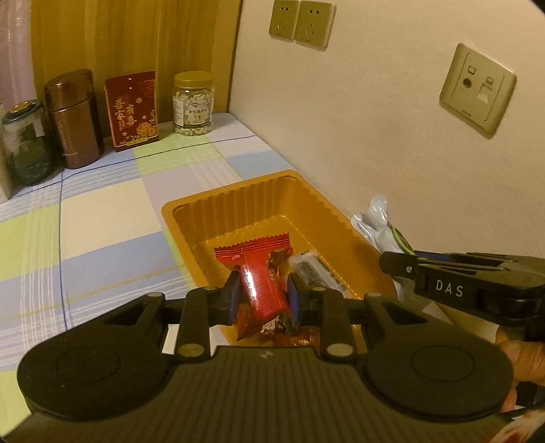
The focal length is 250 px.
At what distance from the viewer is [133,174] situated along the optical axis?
436mm

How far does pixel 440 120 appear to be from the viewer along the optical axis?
24.9 cm

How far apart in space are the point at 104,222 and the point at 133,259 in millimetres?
96

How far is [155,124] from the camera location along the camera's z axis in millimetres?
496

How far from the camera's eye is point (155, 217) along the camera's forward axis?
0.370 meters

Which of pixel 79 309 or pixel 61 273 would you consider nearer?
pixel 79 309

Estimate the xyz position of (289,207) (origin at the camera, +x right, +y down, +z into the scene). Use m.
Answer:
(0.037, -0.013, 0.400)

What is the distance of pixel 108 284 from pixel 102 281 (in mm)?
12

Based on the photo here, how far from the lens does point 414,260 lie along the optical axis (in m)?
0.169

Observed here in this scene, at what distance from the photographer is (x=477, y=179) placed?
230mm

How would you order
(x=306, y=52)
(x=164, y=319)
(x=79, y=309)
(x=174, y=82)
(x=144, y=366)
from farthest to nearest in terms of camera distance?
(x=174, y=82) → (x=306, y=52) → (x=79, y=309) → (x=164, y=319) → (x=144, y=366)

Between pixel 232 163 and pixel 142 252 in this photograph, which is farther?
pixel 232 163

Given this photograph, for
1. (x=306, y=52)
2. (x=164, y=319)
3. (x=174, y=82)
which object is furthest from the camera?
(x=174, y=82)

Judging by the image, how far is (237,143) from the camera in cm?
56.1

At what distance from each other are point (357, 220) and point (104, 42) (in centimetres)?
58.8

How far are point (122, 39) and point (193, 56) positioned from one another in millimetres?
189

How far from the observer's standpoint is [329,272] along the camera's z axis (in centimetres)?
31.2

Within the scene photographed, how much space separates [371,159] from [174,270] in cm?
32.8

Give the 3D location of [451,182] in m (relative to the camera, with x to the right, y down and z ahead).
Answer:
(0.241, -0.044, 0.264)

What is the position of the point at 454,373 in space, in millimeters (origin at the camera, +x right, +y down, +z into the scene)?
(47, 39, 40)

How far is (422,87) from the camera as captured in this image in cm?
25.2

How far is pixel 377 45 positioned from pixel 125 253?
46.4 centimetres
